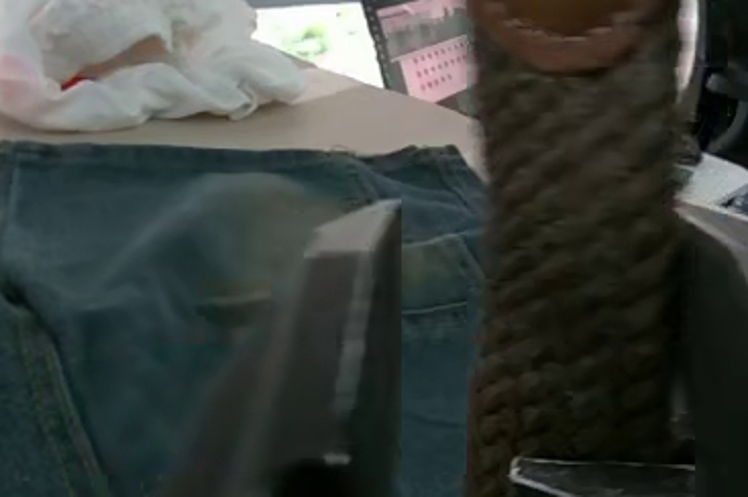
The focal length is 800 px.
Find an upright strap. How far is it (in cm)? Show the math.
Location: (581, 221)
Edge pixels: (488, 181), (677, 181)
Apparent size = 677 - 488 = 189 px
Real size ≈ 2.1 cm
Depth = focal length * real size / apparent size = 800 * 2.1 / 189 = 8.9 cm
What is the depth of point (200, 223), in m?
0.39
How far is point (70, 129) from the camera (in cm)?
48.0
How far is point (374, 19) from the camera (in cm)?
84.4
